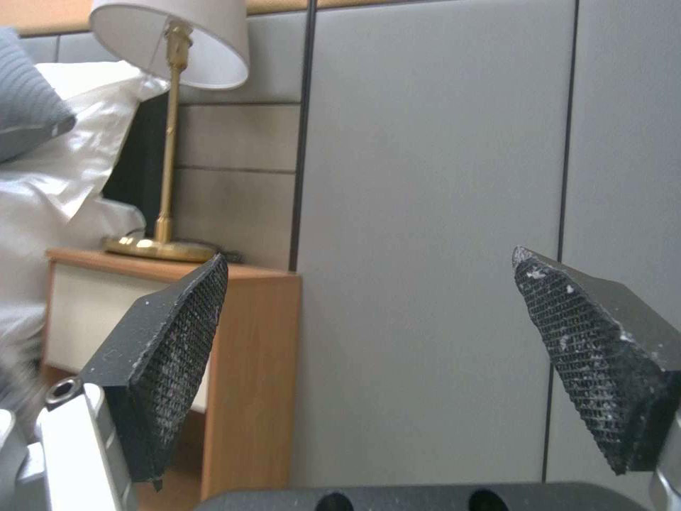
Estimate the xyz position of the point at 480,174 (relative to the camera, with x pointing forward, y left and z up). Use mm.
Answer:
(676, -275, 118)

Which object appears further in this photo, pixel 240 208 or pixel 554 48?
pixel 240 208

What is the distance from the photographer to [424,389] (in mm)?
742

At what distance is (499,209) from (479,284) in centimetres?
12.3

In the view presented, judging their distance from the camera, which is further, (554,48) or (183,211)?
(183,211)

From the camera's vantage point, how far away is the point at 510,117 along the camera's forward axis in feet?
2.108

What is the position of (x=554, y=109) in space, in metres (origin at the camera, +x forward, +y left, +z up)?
(0.619, -0.388, 0.197)

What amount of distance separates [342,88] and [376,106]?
0.087 metres

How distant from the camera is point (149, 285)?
57.3cm

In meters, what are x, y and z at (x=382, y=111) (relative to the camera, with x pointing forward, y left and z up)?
(0.733, -0.089, 0.228)

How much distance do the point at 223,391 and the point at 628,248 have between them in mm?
736

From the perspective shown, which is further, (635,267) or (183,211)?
(183,211)

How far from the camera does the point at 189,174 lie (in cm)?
92.5

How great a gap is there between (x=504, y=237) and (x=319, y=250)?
395 mm

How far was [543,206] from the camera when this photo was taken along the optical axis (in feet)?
2.135

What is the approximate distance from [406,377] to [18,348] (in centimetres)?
74.5

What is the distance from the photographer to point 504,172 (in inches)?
26.08

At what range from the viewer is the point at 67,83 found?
0.795 m

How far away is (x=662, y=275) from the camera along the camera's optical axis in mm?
609

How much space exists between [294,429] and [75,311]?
0.486 meters

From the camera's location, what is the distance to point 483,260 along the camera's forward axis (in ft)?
2.306
